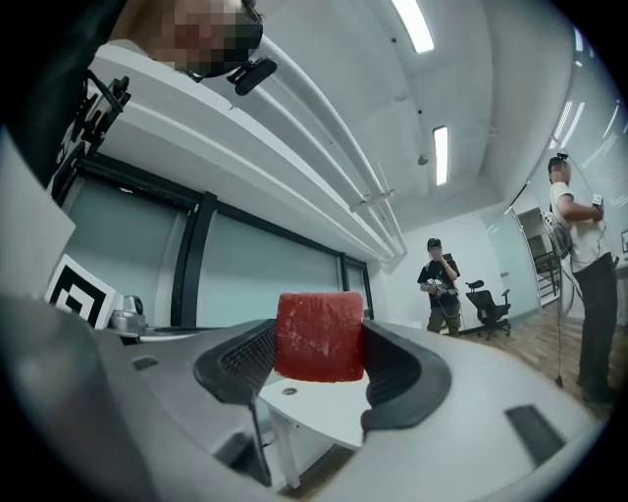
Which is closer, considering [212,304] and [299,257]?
[212,304]

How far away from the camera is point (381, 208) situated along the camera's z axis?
1.468 meters

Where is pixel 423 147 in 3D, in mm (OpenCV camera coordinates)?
(1894, -1794, 1995)

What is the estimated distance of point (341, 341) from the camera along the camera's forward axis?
0.317 ft

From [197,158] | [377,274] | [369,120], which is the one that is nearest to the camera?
[197,158]

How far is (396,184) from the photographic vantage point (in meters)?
2.864

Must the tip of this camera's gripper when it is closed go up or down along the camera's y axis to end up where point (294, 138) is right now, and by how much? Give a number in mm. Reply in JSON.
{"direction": "up", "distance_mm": 678}

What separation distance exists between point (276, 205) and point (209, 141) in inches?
22.15

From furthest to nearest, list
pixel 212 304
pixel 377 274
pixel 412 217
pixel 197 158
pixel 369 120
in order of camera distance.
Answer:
pixel 412 217 → pixel 377 274 → pixel 369 120 → pixel 212 304 → pixel 197 158

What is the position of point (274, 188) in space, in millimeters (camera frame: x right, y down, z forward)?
(-271, -390, 909)

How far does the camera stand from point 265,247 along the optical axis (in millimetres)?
1162

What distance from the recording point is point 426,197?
3.157 meters

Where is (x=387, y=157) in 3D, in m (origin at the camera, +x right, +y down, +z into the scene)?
(1.243, -1.608, 2.233)

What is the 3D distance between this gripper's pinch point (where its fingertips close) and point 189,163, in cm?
92.6

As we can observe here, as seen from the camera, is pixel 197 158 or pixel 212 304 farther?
pixel 212 304

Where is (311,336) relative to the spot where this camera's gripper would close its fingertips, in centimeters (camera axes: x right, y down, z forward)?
(0.4, 1.1, -0.8)

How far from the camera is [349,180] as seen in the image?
3.646 ft

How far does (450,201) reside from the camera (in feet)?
8.993

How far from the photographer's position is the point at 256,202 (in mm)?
925

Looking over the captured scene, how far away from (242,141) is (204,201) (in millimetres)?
422

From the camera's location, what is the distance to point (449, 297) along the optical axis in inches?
54.87

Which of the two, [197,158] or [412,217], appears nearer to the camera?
[197,158]

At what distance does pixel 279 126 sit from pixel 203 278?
3.076ft

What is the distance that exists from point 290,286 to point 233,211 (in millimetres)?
769

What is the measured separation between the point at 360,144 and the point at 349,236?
5.043 ft

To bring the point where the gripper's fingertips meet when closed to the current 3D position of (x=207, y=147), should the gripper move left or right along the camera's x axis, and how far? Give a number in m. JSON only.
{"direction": "left", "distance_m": 0.562}

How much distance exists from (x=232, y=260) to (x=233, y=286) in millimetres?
174
